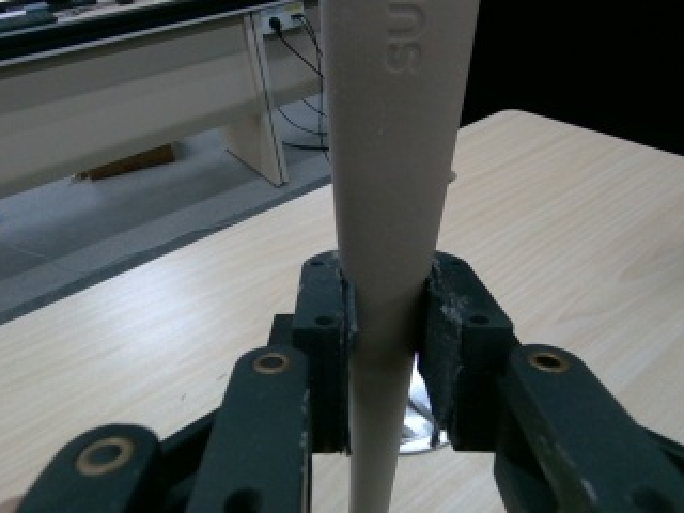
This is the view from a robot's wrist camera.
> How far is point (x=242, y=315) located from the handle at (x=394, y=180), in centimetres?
about 39.3 cm
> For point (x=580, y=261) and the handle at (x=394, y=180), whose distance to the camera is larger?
point (x=580, y=261)
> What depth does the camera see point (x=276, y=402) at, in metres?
about 0.064 m
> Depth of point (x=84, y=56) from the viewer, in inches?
about 62.0 in
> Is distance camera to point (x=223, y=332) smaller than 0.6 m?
yes
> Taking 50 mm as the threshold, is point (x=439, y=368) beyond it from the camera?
yes
